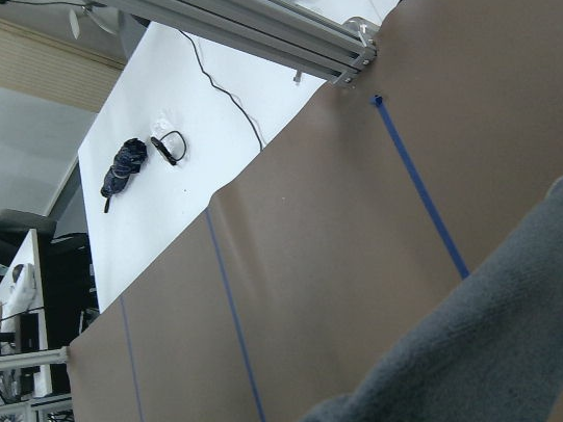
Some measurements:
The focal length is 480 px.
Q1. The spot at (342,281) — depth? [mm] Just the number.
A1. 618

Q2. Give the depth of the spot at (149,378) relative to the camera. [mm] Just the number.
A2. 1005

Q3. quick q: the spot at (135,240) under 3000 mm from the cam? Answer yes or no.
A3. Yes

